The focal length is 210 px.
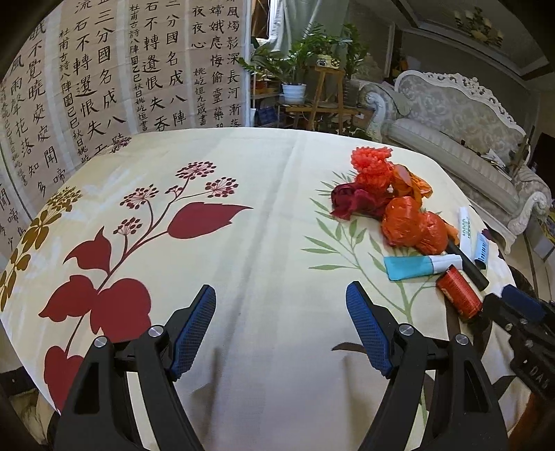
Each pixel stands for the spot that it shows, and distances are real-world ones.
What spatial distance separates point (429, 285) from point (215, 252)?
0.636 ft

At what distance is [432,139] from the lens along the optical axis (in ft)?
3.831

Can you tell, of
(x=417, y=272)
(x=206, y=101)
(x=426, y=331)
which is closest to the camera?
(x=426, y=331)

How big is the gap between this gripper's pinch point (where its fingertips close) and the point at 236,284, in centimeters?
3.9

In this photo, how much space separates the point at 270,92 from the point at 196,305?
1.544 meters

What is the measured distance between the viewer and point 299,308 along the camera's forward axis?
0.465 ft

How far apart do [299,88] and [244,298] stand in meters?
1.327

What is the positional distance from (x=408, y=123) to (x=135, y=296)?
72.52 inches

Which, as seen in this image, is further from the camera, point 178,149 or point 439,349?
point 178,149

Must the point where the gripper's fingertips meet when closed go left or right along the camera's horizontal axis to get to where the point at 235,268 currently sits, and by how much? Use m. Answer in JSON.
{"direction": "left", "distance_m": 0.035}

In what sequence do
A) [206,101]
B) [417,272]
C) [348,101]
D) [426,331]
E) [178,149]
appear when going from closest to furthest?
[426,331]
[417,272]
[178,149]
[206,101]
[348,101]

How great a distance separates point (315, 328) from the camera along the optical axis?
0.132 m

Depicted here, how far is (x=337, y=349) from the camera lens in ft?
0.397

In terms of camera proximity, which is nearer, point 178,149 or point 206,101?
point 178,149

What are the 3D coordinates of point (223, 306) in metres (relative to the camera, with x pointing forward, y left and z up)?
(0.139, 0.040, -0.051)

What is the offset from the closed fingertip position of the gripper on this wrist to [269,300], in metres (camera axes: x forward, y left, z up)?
(0.014, 0.008, -0.013)

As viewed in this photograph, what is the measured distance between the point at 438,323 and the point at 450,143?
5.553 ft

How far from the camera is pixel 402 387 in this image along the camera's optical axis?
43mm

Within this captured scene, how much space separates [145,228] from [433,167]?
49.7cm

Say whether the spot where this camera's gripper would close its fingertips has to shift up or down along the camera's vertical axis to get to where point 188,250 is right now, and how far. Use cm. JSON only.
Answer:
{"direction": "up", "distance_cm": 2.0}

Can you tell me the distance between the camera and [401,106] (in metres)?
1.401

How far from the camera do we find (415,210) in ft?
0.540

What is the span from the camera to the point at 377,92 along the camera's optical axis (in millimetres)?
1295

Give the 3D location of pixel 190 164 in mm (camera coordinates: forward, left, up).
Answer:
(282, 132, 101)

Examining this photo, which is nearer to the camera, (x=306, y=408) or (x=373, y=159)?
(x=306, y=408)

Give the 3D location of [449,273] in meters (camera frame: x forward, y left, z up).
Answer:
(0.142, -0.150, -0.036)

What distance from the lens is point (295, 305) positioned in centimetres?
14.3
